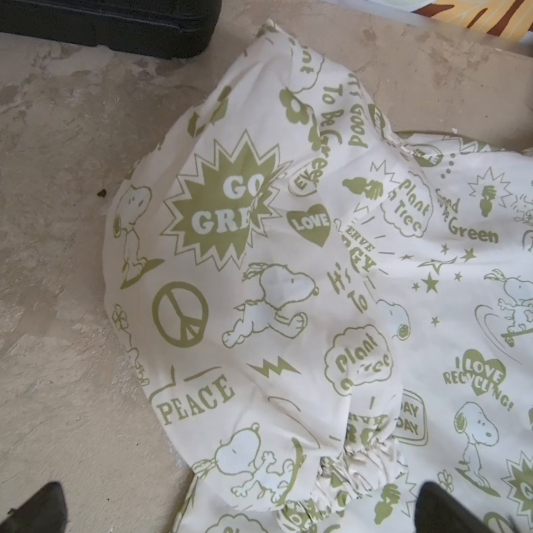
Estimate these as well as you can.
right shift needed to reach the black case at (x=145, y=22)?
no

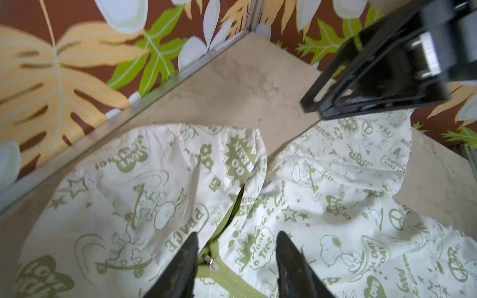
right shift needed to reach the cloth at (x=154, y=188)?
no

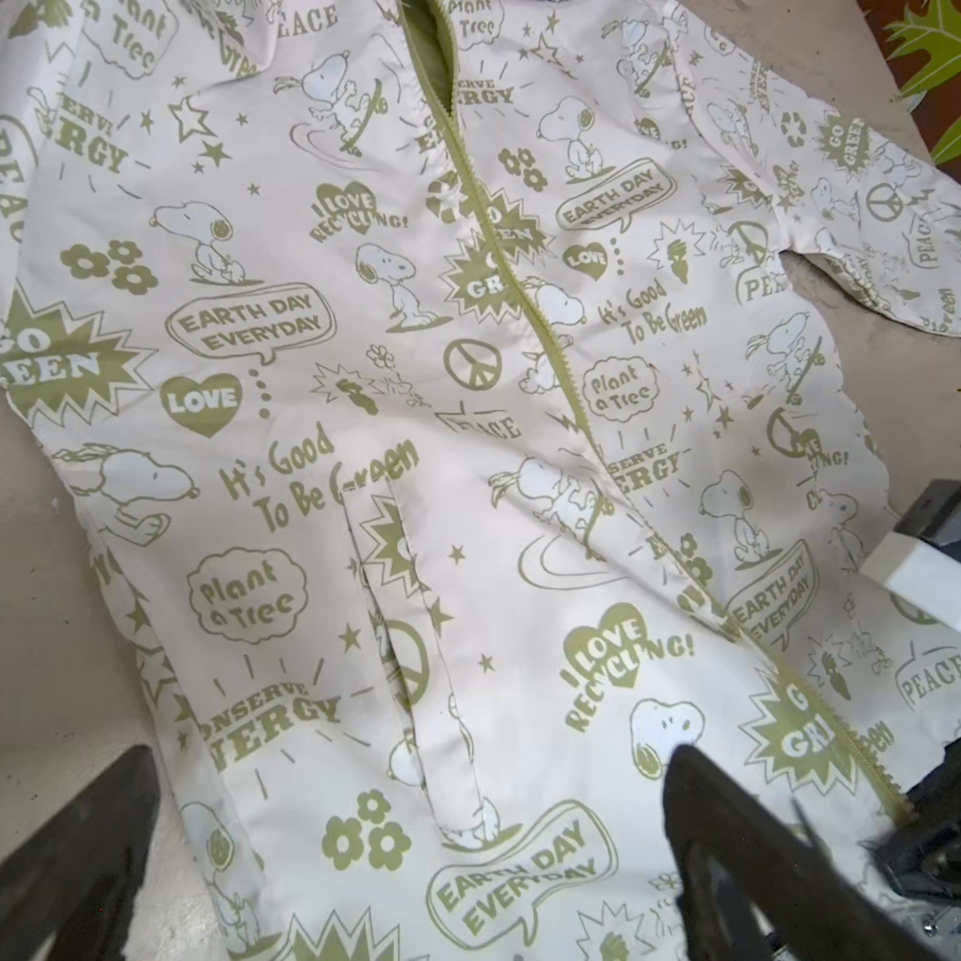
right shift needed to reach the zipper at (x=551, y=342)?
yes

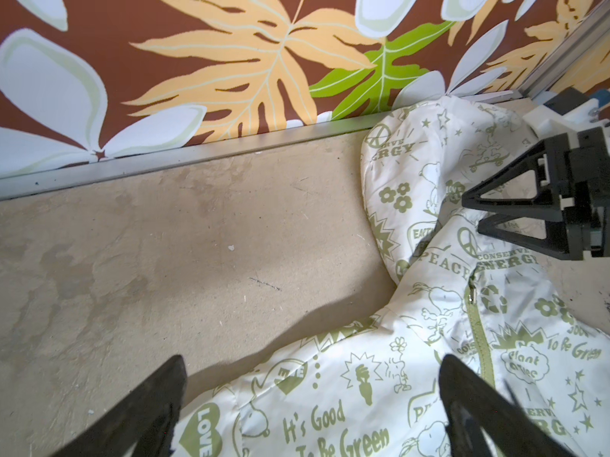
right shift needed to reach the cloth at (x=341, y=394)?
yes

